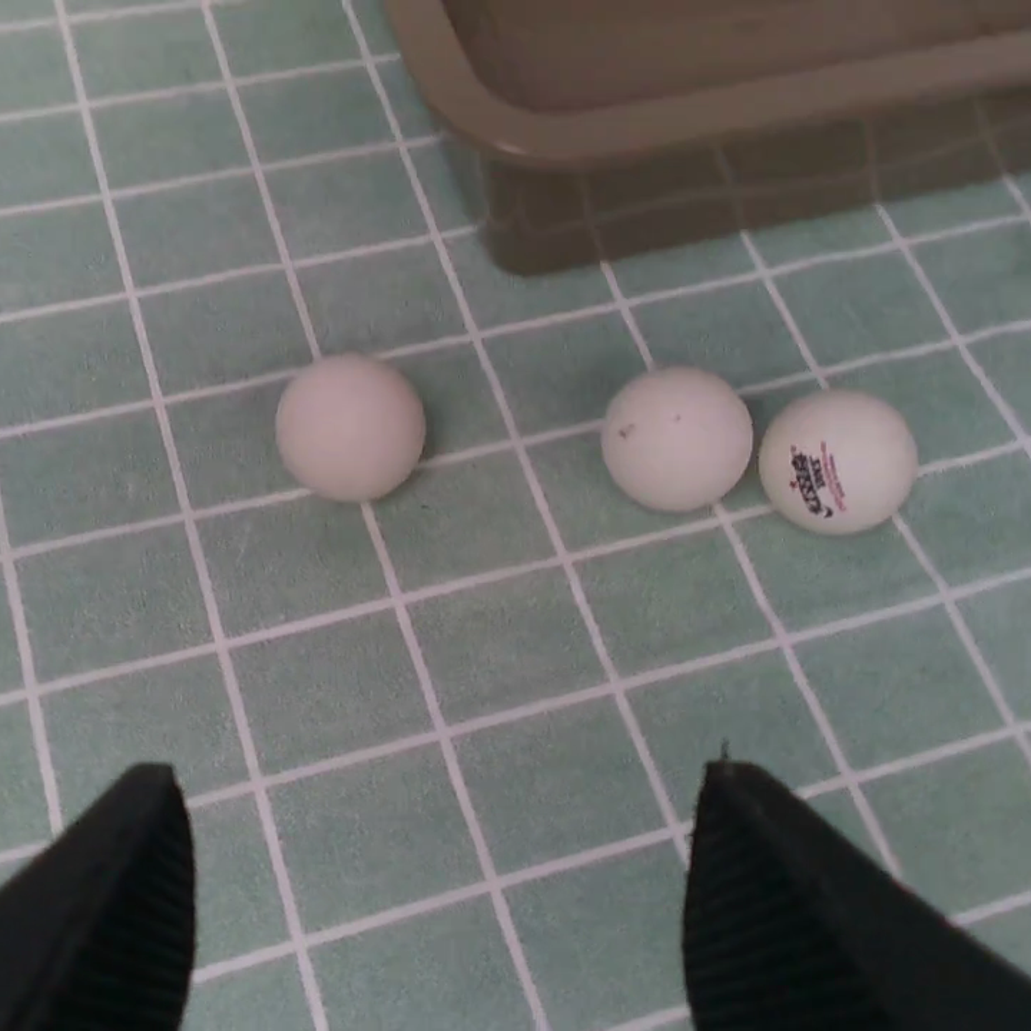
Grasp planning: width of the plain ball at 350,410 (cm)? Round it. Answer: Around 4 cm
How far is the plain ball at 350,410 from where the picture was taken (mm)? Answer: Around 332 mm
